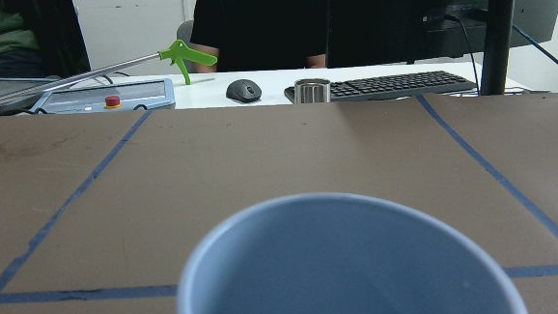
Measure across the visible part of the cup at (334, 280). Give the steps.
Real span ≈ 9.2 cm
Opposite edges: (181, 280), (510, 280)
Span in the image = 510 − 181 = 329 px
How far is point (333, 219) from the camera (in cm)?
14.5
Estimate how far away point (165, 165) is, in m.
0.48
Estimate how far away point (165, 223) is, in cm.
37.1
